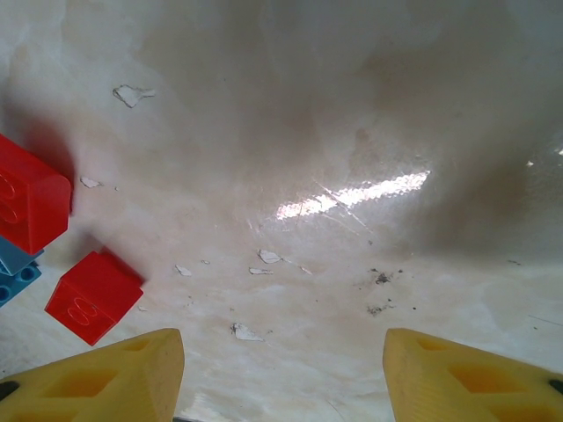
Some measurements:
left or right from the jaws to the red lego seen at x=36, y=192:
left
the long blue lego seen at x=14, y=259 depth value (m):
0.167
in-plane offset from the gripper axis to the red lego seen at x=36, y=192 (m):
left by 0.089 and up by 0.026
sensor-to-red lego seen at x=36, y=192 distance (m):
0.124
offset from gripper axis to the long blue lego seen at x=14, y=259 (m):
left by 0.131 and down by 0.020
